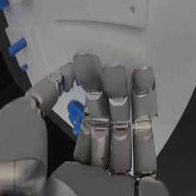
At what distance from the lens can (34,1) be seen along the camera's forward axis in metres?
0.134

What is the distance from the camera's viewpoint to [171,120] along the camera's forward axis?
0.125 m

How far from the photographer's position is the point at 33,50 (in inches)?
7.78

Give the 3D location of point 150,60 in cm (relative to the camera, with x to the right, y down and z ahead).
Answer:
(4.6, -2.6, 10.2)

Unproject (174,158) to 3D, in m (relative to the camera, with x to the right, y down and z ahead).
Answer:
(0.114, 0.069, 0.157)

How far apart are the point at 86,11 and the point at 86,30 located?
1.8cm

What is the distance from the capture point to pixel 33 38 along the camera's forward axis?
0.180m

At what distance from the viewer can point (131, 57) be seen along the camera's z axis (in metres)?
0.105

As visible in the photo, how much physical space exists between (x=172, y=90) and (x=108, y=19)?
0.251 feet

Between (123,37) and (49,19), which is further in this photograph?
(49,19)

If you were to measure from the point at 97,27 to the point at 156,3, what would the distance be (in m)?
0.055

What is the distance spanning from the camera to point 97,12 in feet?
0.315

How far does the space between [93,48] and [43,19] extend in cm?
8.9

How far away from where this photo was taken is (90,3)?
0.095 metres

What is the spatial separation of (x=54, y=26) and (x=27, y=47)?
0.350 ft

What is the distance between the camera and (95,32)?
112 mm

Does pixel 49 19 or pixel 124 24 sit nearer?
pixel 124 24

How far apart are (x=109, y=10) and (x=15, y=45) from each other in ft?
0.592

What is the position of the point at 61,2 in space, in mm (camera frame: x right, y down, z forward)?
(-34, -80, 108)

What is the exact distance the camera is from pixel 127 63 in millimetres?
109
